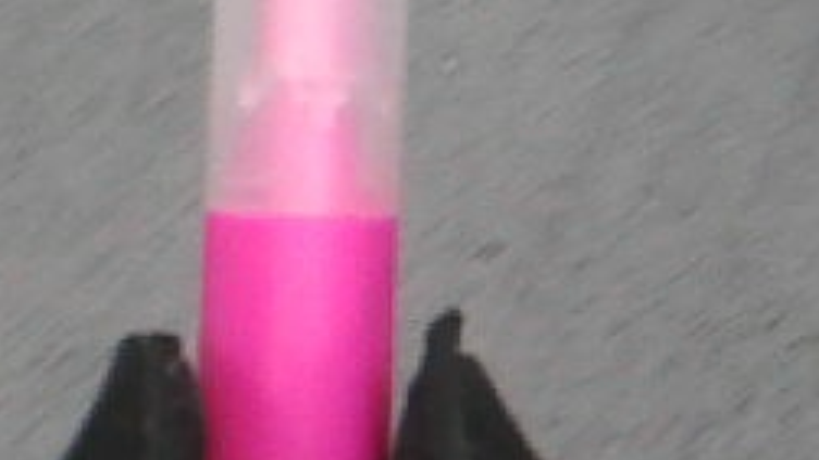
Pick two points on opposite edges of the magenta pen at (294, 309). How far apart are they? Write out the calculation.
Real span ≈ 1.4 cm
Edges: (200, 305), (396, 314)
Span in pixels = √((396 - 200)² + (314 - 305)²) = 196 px
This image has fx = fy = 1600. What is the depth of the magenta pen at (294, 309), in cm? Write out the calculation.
Depth = focal length × real span / span in pixels = 1600 × 1.4 / 196 = 11.4 cm
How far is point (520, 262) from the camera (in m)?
0.45
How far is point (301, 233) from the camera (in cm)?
10.9
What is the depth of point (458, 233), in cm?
45.9
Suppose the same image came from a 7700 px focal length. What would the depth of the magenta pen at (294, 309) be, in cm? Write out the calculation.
Depth = focal length × real span / span in pixels = 7700 × 1.4 / 196 = 55.0 cm
